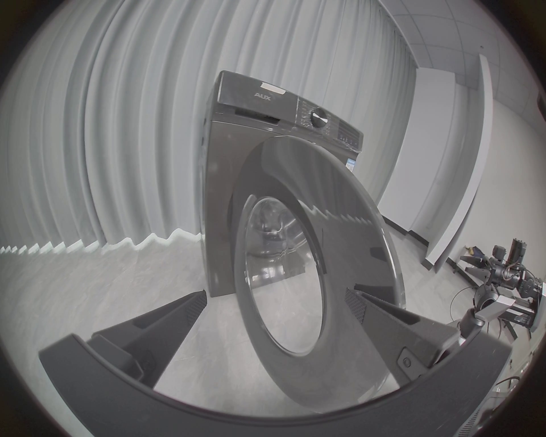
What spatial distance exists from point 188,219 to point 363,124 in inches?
69.71

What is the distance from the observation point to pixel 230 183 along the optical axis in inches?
15.28

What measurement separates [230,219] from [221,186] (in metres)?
0.11

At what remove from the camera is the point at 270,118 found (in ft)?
1.10

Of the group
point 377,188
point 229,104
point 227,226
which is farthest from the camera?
point 377,188

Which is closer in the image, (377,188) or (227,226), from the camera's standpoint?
(227,226)

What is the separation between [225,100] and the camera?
10.40 inches

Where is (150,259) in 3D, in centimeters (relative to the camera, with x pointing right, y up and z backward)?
(-71.9, -24.3, -70.1)

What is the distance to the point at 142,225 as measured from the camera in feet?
2.48

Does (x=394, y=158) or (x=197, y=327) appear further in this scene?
(x=394, y=158)

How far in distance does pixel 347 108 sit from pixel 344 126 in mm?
901

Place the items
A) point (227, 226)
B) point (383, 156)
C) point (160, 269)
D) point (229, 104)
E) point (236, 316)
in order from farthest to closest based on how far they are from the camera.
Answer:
point (383, 156) > point (160, 269) > point (236, 316) > point (227, 226) > point (229, 104)

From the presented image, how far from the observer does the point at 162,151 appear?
628mm

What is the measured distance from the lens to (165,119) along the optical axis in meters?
0.56

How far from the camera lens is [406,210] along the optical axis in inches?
73.47

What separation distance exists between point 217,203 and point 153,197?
0.62 meters

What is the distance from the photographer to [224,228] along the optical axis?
0.45 metres

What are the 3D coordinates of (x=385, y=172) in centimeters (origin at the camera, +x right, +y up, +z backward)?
(170.5, 69.3, -183.2)

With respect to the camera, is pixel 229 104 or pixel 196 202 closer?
pixel 229 104

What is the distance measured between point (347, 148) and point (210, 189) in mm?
513

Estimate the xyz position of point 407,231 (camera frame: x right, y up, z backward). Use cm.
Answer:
(222.9, -22.3, -190.1)

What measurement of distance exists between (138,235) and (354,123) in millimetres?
1944

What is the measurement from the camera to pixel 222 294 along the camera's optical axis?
2.067 ft
